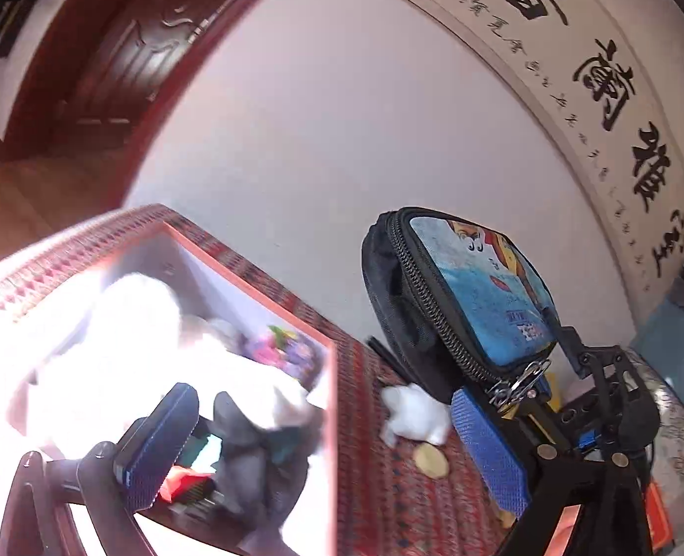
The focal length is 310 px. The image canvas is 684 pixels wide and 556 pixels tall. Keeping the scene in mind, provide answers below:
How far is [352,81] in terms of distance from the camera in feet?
1.727

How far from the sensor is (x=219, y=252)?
64.9cm

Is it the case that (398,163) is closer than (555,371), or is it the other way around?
(398,163)

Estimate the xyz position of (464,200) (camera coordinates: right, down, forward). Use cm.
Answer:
(27.0, -17.1, 61.9)

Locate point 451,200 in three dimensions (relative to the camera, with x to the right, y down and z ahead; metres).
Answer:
(0.238, -0.170, 0.621)

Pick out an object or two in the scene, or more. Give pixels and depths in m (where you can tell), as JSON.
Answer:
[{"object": "orange box", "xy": [271, 307]}, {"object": "white plush toy", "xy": [143, 307], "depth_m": 0.307}, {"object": "zip pouch", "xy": [464, 298]}]

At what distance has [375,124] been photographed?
0.563 meters

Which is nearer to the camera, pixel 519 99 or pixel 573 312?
pixel 519 99

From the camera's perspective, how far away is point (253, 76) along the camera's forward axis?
521 mm

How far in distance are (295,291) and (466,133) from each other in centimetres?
53.4

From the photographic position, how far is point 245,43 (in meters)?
0.485

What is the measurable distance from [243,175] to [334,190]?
199 mm

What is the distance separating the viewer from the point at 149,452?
58 millimetres

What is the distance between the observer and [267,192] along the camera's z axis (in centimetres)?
62.7

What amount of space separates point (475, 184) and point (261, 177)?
0.462 meters

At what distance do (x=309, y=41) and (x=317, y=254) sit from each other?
476mm

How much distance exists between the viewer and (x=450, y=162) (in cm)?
58.6

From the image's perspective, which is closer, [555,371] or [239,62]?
[239,62]
